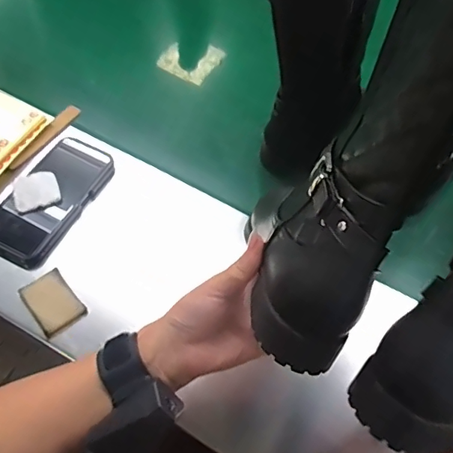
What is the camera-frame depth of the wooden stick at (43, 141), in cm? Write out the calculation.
Opposite edges: (13, 170), (76, 107)
Physical span parallel to the image plane ≈ 11.4 cm
Span in pixels = sqrt((76 - 13)^2 + (170 - 107)^2) = 89 px
Focal length ≈ 480 px
Distance from the camera = focal length * physical span / span in pixels = 480 * 11.4 / 89 = 61.5 cm
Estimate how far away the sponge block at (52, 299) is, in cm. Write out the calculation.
Opposite edges: (36, 279), (68, 327)
Physical span parallel to the image plane ≈ 6.1 cm
Span in pixels = sqrt((68 - 36)^2 + (327 - 279)^2) = 58 px
Distance from the camera = focal length * physical span / span in pixels = 480 * 6.1 / 58 = 50.5 cm
